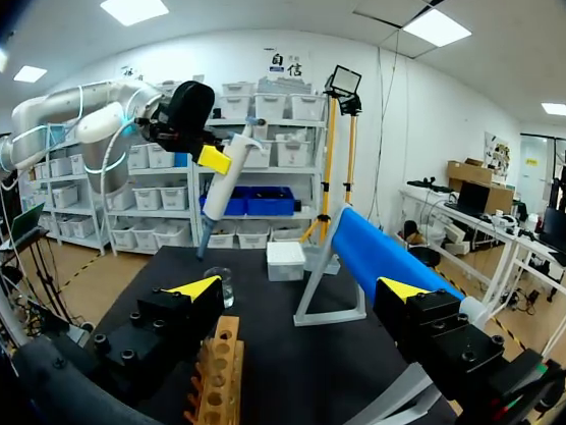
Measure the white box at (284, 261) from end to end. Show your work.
Actual size ≈ 10.0 cm
Edges: (268, 261), (304, 261)
Size in the image = 304 − 268 = 36 px
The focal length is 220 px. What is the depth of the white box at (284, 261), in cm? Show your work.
Depth = focal length × actual size ÷ size in the image = 220 × 10.0 ÷ 36 = 61.1 cm
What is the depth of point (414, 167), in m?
2.626
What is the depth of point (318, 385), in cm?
26.5
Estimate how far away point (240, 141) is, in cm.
24.6
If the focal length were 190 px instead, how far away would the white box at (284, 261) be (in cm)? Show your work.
Depth = focal length × actual size ÷ size in the image = 190 × 10.0 ÷ 36 = 52.8 cm
